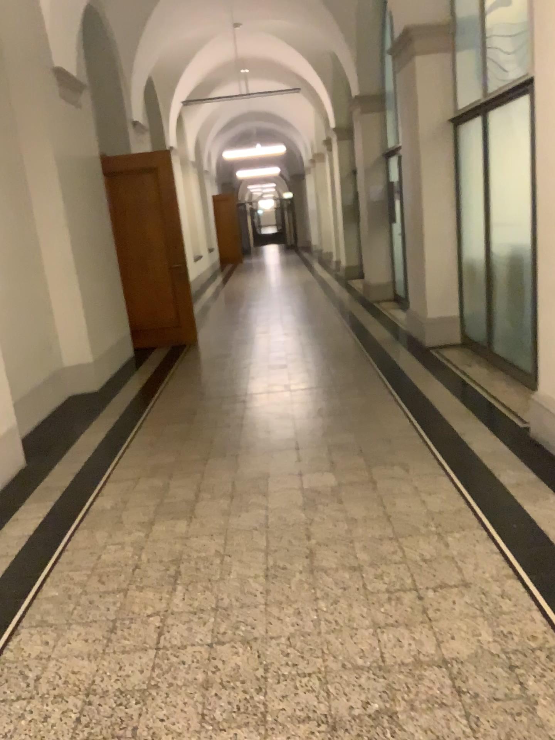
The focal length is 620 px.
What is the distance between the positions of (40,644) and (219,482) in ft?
4.77

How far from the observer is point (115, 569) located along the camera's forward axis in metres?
2.83

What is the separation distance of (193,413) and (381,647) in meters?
3.03

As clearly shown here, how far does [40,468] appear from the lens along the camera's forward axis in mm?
4172

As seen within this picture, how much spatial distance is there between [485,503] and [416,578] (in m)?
0.74

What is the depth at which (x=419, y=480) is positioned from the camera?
3.44 metres

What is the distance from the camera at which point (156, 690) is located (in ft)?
6.80

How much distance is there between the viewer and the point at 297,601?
2.47 metres

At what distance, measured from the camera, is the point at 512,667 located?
2018 millimetres

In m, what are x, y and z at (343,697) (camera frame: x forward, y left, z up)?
(1.96, -0.21, -1.04)

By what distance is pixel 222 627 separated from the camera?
7.73ft

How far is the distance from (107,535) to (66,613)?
25.3 inches

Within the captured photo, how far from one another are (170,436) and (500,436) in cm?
225

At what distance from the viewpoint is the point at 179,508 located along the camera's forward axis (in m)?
3.37

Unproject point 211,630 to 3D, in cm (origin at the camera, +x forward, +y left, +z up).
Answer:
(235, 26, -99)

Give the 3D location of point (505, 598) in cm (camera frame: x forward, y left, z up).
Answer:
(236, -86, -87)

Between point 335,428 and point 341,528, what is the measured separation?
1431 millimetres

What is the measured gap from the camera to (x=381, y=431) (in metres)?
4.24
